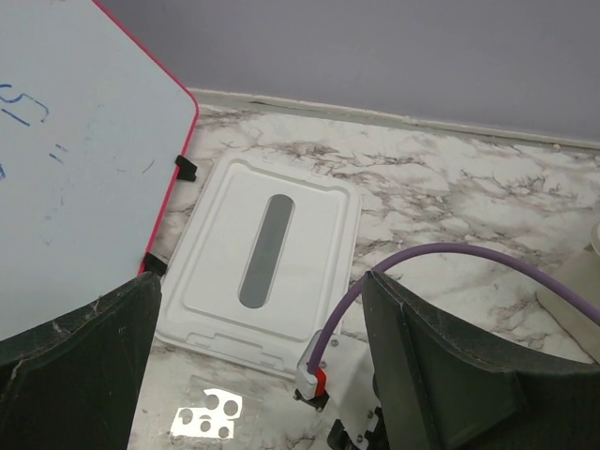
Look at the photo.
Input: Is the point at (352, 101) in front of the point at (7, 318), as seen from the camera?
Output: no
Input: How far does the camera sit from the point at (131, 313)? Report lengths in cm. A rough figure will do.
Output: 11
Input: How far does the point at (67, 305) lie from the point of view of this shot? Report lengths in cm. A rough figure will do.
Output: 38
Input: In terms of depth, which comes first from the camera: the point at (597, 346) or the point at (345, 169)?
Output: point at (597, 346)
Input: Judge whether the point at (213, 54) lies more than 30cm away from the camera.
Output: yes
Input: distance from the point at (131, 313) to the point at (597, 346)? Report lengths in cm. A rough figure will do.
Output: 57
